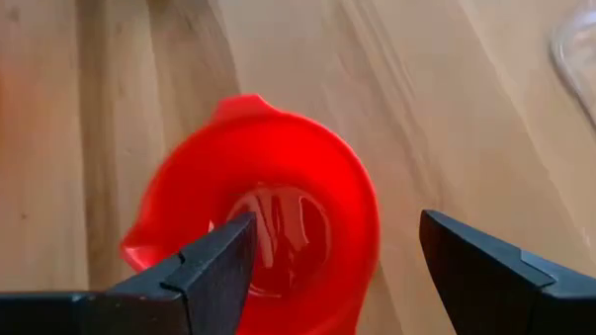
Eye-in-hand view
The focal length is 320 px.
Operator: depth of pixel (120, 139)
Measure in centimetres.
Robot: approximately 17.2 centimetres
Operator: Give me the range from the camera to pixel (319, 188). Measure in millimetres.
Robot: approximately 126 millimetres
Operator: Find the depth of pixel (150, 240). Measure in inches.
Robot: approximately 4.3 inches
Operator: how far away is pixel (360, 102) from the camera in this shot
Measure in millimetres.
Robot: approximately 167 millimetres
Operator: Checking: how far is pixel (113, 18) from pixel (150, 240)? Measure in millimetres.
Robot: approximately 159 millimetres
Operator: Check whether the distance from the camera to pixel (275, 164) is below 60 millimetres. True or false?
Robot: false
